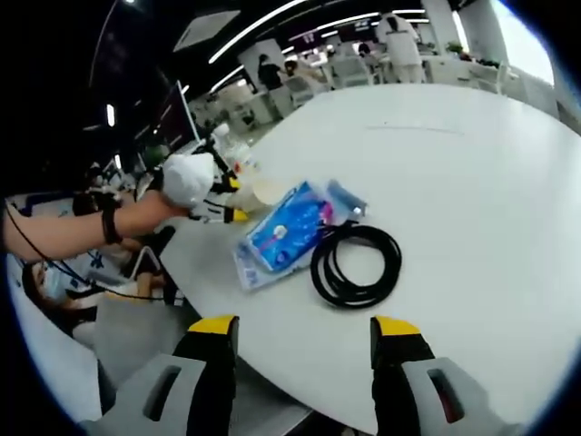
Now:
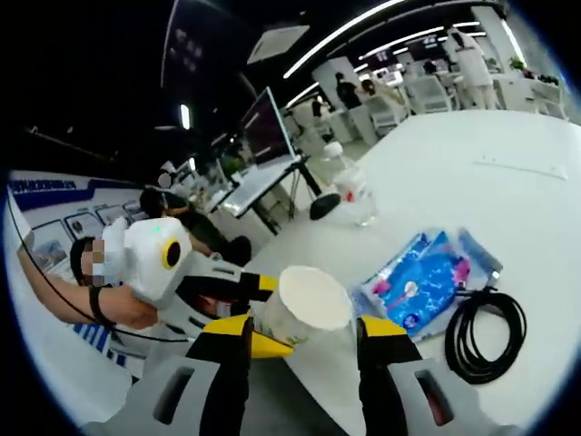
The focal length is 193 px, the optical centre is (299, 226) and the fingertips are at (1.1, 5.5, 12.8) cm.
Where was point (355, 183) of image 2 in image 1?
[240, 157]
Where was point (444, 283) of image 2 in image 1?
[310, 224]
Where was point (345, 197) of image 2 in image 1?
[234, 169]
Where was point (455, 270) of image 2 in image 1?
[321, 212]
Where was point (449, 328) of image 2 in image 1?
[313, 259]
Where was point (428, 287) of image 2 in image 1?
[296, 228]
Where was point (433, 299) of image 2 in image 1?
[300, 237]
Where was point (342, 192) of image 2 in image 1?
[231, 164]
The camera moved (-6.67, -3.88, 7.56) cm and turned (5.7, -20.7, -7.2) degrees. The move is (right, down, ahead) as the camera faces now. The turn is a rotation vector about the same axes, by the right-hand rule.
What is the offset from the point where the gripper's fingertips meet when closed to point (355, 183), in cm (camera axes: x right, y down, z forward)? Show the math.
Same point in image 1: (240, 157)
Lens distortion: too large to triangulate
Depth ≈ 33.4 cm
Right of the camera ≈ 10.1 cm
Down from the camera ≈ -7.8 cm
Offset = (right, down, depth) - fingertips = (10.1, -7.8, 33.4) - (1.1, 5.5, 12.8) = (9.0, -13.3, 20.6) cm
Between the fingers? no
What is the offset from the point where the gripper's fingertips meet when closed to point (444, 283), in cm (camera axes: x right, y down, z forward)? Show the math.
Same point in image 1: (310, 224)
Lens distortion: too large to triangulate
Depth ≈ 18.1 cm
Right of the camera ≈ 17.9 cm
Down from the camera ≈ 7.1 cm
Offset = (right, down, depth) - fingertips = (17.9, 7.1, 18.1) - (1.1, 5.5, 12.8) = (16.8, 1.6, 5.3) cm
Between the fingers? no
